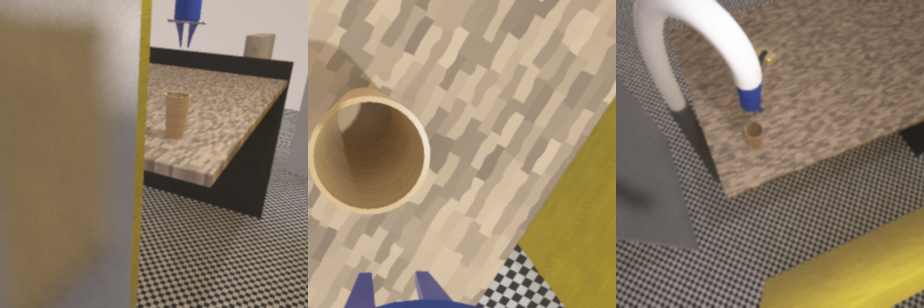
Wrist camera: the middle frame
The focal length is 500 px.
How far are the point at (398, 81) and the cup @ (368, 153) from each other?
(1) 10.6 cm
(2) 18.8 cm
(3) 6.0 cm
3
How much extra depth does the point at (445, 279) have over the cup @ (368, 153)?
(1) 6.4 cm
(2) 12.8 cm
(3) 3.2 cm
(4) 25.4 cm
1
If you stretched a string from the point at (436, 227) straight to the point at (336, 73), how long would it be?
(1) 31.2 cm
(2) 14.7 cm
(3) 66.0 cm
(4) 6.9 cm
2
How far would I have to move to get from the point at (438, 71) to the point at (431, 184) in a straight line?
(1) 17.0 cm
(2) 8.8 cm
2
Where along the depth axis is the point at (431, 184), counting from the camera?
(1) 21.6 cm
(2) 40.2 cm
2
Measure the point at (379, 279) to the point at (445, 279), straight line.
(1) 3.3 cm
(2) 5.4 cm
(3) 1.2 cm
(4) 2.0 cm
2
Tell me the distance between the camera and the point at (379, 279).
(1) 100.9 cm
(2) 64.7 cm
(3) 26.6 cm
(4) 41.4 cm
4
